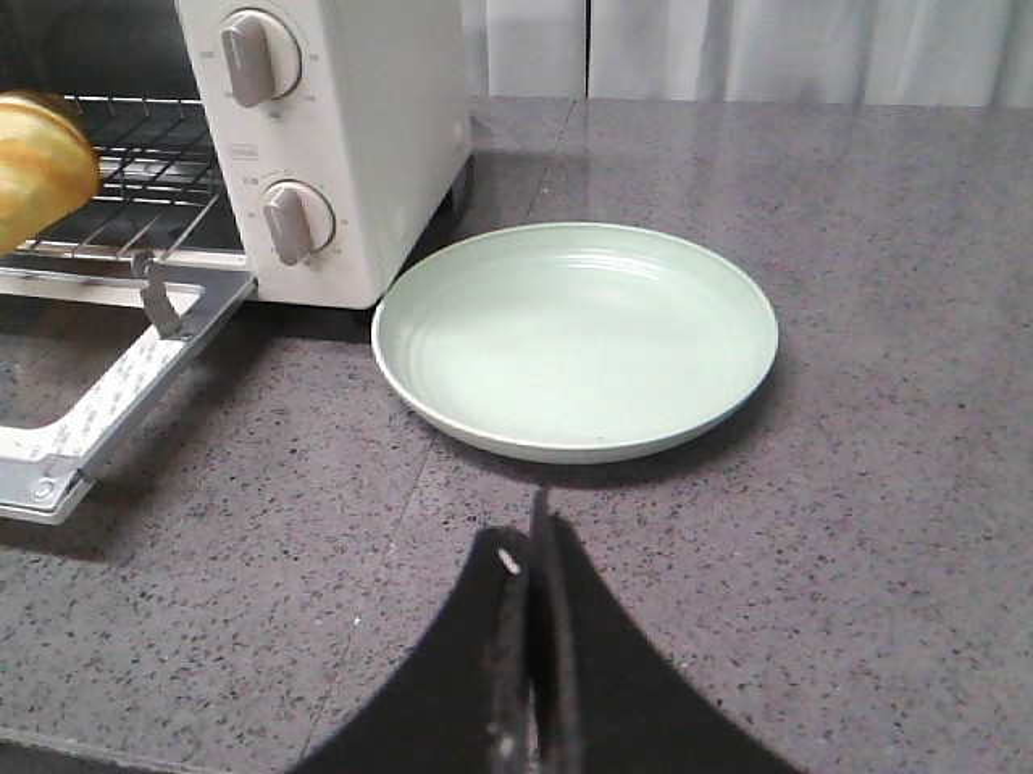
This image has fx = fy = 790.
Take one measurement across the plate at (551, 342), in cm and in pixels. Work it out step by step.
Physical span ≈ 18.7 cm
Opposite edges: (373, 343), (777, 343)
Span in the image = 777 − 373 = 404 px
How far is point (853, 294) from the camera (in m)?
0.444
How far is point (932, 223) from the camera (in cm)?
50.7
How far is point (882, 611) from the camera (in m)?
0.281
